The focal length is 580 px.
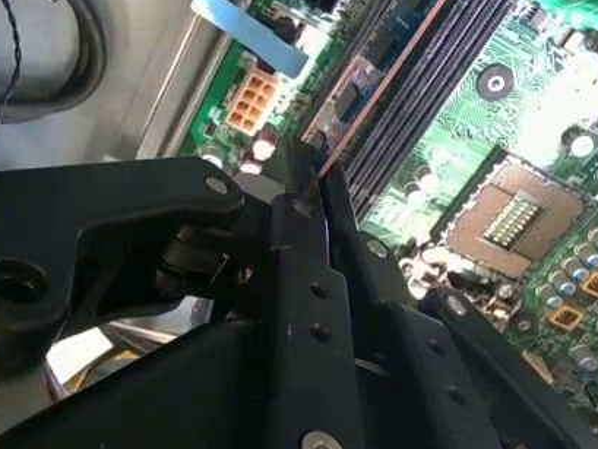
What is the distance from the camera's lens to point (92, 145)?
20.7 centimetres

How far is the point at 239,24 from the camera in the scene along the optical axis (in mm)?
156

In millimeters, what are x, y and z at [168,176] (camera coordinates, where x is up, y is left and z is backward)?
(9, 24, -106)

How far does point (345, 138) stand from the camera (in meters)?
0.149

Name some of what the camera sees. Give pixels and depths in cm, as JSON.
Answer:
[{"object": "ram", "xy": [401, 41], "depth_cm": 15.2}]

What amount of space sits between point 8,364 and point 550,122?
18.0 centimetres

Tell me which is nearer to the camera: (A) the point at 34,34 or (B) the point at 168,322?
(A) the point at 34,34

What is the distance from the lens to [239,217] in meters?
0.116

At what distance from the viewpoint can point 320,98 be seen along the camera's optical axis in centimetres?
17.6

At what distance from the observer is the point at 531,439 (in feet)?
0.313

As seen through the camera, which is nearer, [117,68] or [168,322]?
[117,68]

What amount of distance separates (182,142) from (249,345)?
0.397 ft

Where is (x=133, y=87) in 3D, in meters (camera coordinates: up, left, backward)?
(0.047, 0.057, -0.196)

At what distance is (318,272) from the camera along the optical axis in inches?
3.93

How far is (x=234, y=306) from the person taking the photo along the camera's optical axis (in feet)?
0.361

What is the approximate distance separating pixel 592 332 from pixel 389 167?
0.402ft

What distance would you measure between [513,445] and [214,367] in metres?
0.052

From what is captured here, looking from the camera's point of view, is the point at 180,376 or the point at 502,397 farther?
the point at 502,397
